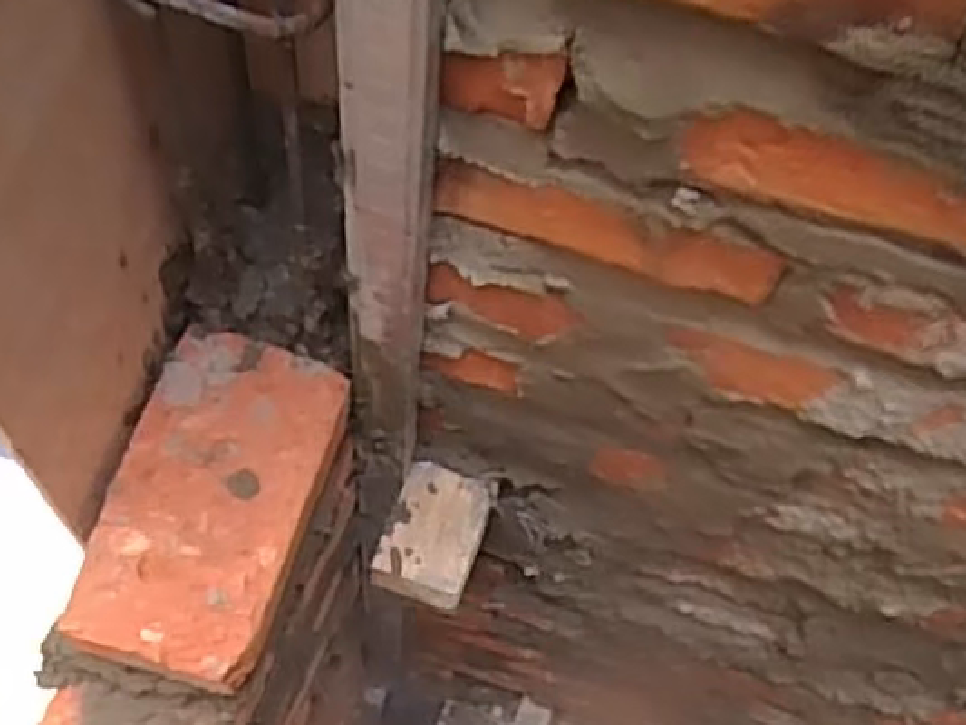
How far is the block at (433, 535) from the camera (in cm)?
76.4
